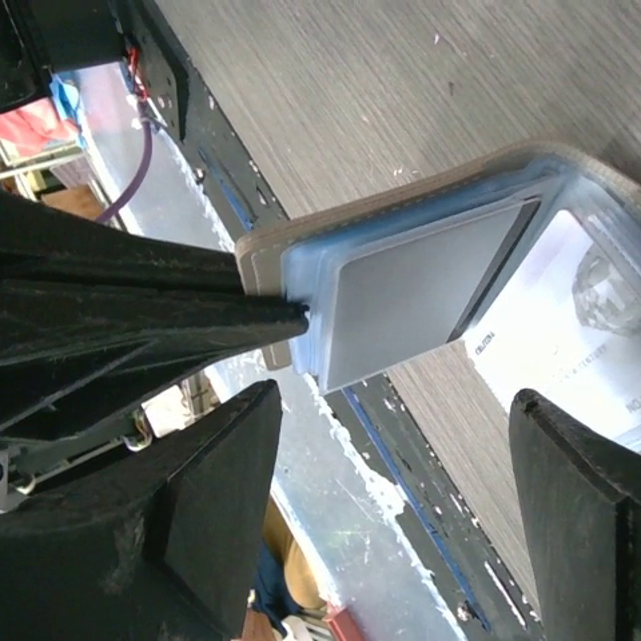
tcp to the grey credit card at x=421, y=287 along the approach axis, how far
[A] 0.03 metres
[B] 0.06 metres
=> [A]
The pale printed credit card at x=606, y=334 within 0.03 metres of the fingers' ends?
[A] Yes
[B] No
=> [B]
Are the gripper and the grey credit card at x=421, y=287 aligned to within 0.03 metres?
[A] No
[B] Yes
=> [B]
